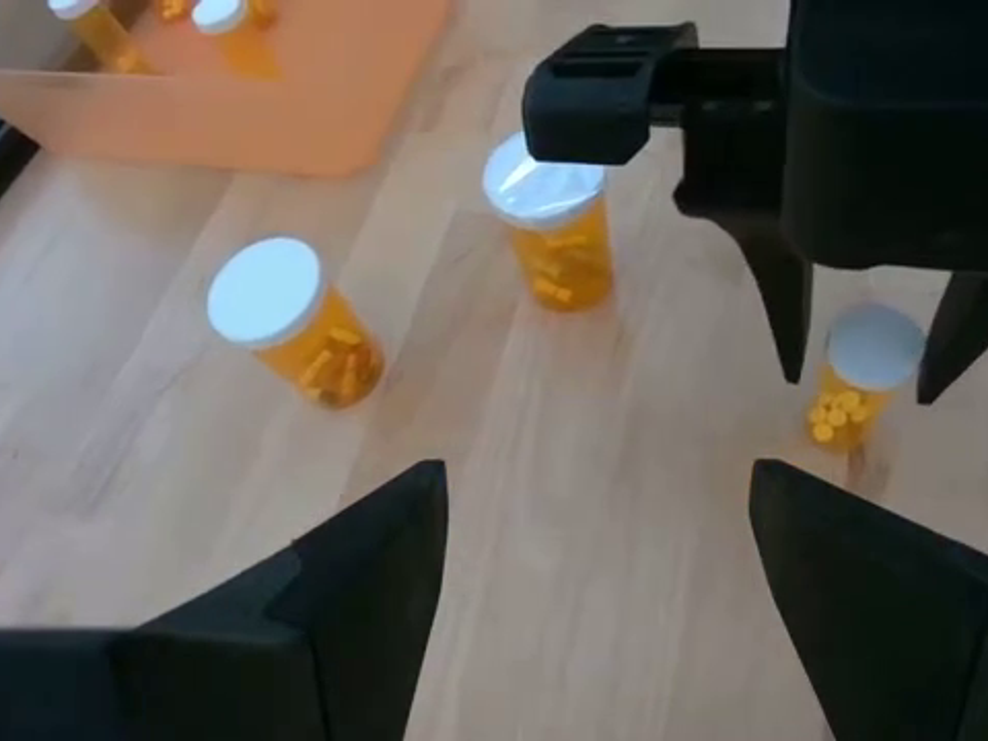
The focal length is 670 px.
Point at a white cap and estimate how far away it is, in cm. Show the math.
Position in the image: (264, 291)
Edge pixels: (223, 337), (311, 249)
Size in pixels = √((311 − 223)² + (337 − 249)²) = 124 px
Actual size ≈ 4.4 cm
Distance from the camera = focal length × actual size / size in pixels = 670 × 4.4 / 124 = 23.8 cm
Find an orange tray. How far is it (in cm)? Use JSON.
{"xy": [301, 124], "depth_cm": 32.1}
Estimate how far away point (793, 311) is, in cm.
18.6
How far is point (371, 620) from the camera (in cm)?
7.3
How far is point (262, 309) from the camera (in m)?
0.235
